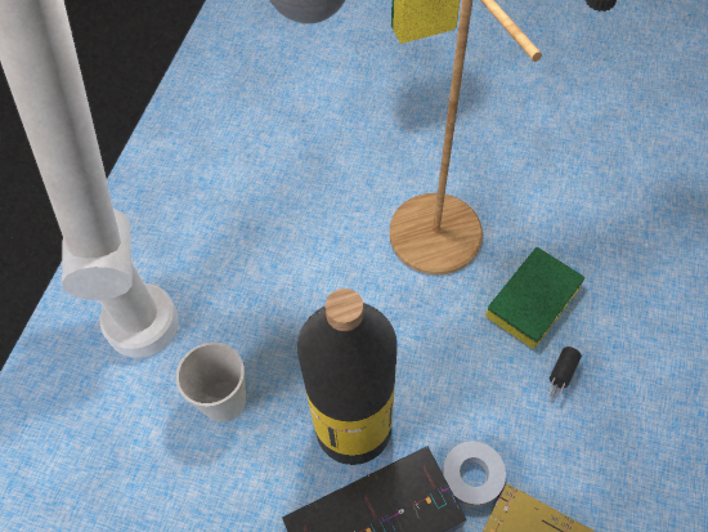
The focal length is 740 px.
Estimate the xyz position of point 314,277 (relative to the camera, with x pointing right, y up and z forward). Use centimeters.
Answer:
(-5.0, -1.5, 94.9)

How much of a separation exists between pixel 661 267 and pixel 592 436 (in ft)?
0.826

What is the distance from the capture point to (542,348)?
2.930 feet

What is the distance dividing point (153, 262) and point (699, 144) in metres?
0.773

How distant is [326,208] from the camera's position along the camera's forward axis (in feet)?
3.286

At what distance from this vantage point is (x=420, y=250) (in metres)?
0.949

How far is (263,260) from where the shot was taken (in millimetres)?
963

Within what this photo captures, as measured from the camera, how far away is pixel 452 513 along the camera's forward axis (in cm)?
76.5

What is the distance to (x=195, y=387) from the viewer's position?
839 mm

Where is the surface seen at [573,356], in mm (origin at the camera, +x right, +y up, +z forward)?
(255, -105, 855)

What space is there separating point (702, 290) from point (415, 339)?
372mm

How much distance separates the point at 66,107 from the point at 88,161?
69 mm

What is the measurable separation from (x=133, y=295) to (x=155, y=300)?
3.22 inches

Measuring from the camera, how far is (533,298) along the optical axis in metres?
0.897

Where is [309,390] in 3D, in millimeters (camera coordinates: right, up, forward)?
(-40, -114, 675)

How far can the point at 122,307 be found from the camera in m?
0.822

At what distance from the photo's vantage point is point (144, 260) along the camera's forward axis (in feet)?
3.173

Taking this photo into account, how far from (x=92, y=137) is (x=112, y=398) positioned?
379 millimetres
